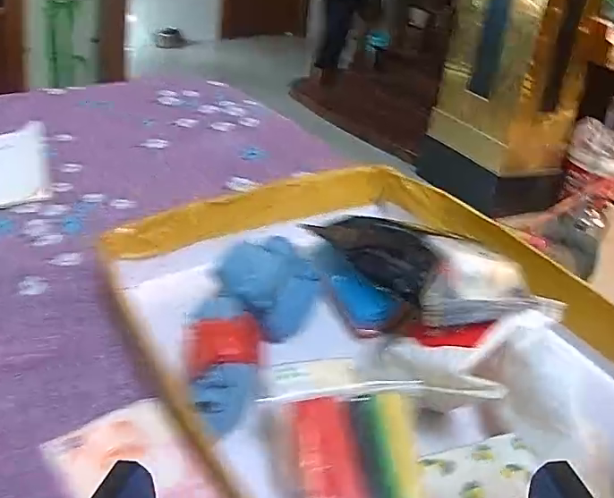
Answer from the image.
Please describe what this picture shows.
A slightly blurred indoor view shows a yellow-rimmed tray with a white interior holding assorted items, including a rolled blue item with a red band, on a purple cloth with a white and blue pattern.

The spot at (578, 204) — depth (centimetres)? Answer in a sentence.
From the lens, the spot at (578, 204) is about 215 cm away.

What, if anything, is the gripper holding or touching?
The gripper does not appear to be holding anything, as only its two dark tips are visible at the bottom edge.

How far is the point at (186, 497) from where the picture was taken (centimetres)? Answer in a sentence.
The distance from the camera to the point at (186, 497) is 19 cm.

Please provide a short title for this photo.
Assorted Items in a Yellow-Rimmed Tray

